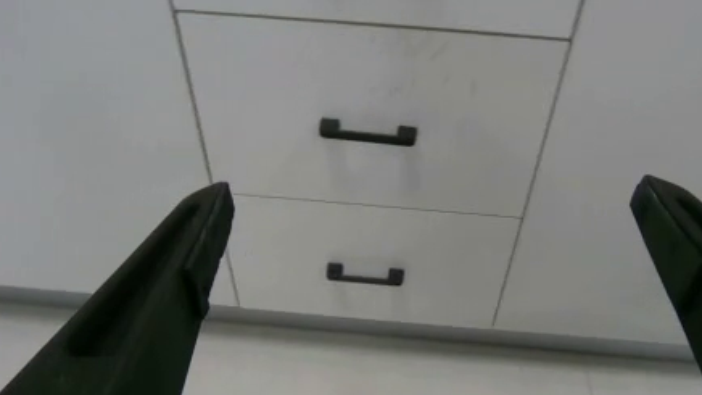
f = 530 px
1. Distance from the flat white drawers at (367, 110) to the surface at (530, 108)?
17 cm
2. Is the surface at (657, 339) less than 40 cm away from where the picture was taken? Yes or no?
No
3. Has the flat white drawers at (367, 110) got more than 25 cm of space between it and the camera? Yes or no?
Yes
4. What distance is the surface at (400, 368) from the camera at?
81 cm
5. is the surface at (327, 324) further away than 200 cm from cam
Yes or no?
No
